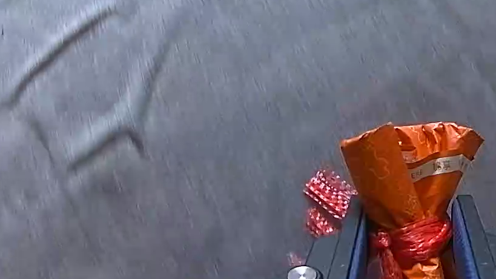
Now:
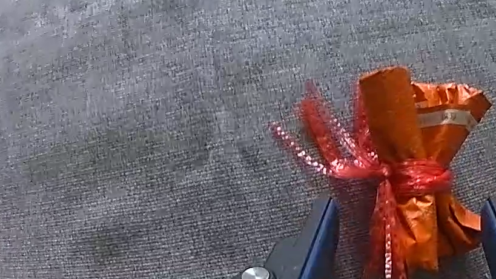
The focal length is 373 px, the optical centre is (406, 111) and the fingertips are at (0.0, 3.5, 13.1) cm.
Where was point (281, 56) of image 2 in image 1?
[228, 231]
